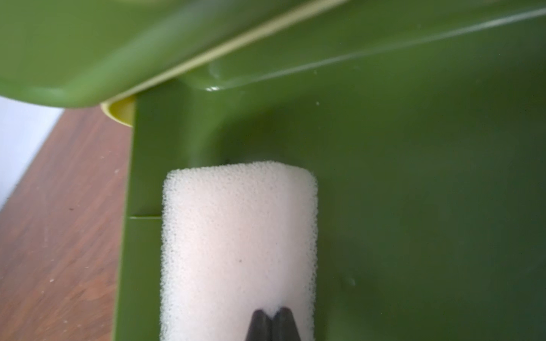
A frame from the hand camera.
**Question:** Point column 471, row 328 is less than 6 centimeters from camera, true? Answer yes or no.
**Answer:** no

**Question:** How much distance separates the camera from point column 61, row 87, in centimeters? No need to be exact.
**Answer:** 8

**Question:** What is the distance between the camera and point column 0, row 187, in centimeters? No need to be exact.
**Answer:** 38

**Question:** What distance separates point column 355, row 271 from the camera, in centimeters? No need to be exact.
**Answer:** 11

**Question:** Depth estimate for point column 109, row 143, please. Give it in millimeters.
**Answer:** 274

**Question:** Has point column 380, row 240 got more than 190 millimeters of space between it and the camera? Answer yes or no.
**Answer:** no

